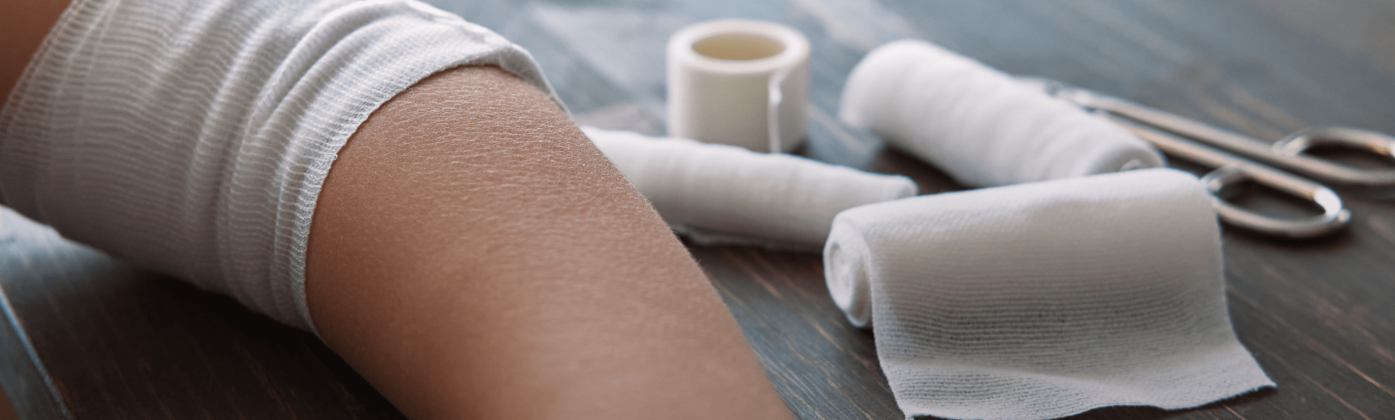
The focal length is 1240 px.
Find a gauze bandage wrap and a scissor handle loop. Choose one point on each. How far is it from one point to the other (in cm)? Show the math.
Gauze bandage wrap: at (741, 188), depth ~ 31.3 cm
Scissor handle loop: at (1270, 223), depth ~ 31.7 cm
Difference in the image plane ~ 13.5 cm
Depth difference = 31.7 - 31.3 = 0.4 cm
Distance = sqrt(difference in the image plane**2 + depth difference**2) = sqrt(13.5**2 + 0.4**2) = 13.5 cm
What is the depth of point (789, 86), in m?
0.35
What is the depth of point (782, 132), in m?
0.36
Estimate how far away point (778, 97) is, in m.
0.35
